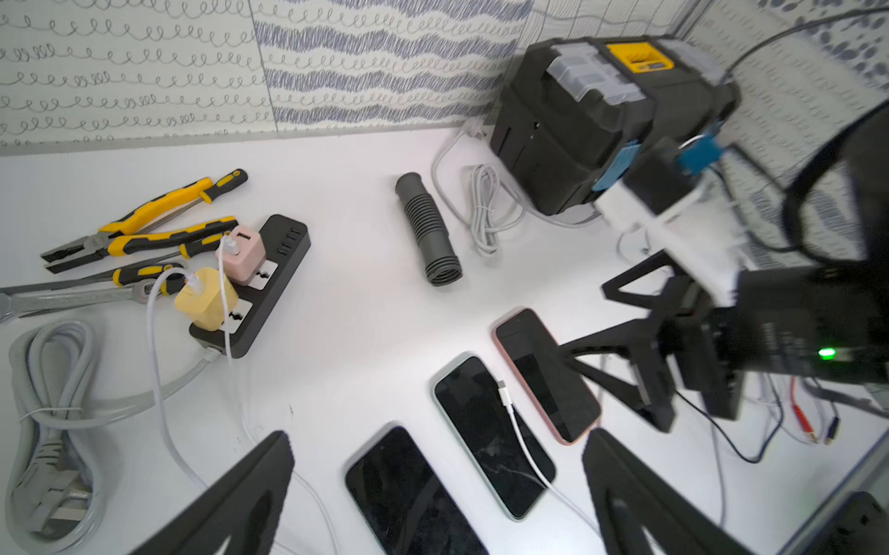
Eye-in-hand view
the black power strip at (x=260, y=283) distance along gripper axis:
23.5 centimeters
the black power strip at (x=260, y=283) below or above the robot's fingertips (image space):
above
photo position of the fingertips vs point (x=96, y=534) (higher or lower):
higher
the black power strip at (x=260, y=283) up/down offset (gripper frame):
7.8 centimeters down
